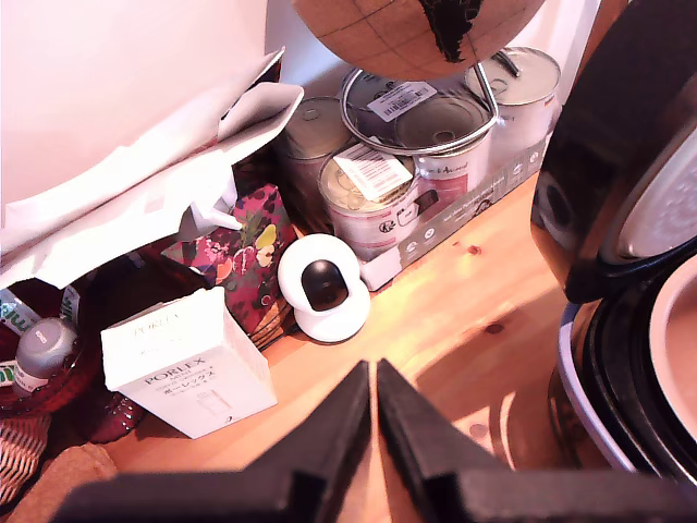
1. Camera distance of the rice cooker at 626,361? Round it. Say it as you would aloud.
twenty-seven centimetres
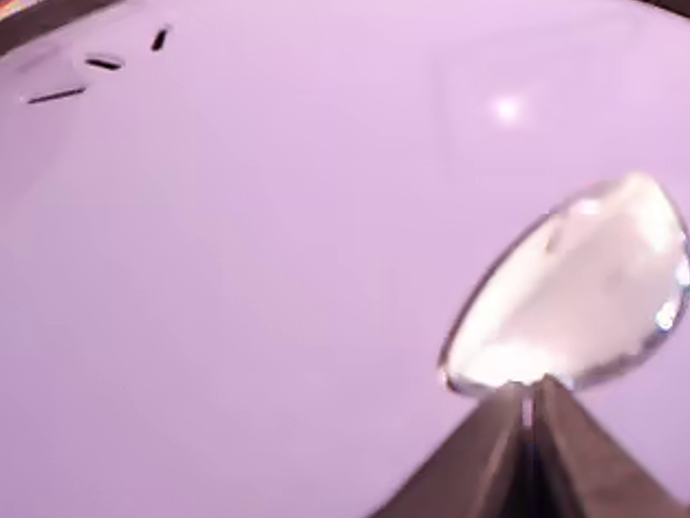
2. Camera distance of the spot at 598,486? Round it. Say it as you would aloud.
ten centimetres
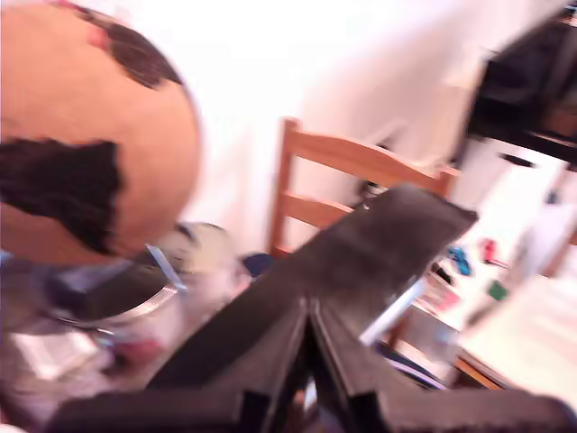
3. Camera distance of the blurred person at 91,135? Round it. Say it as you would aloud.
thirty-one centimetres
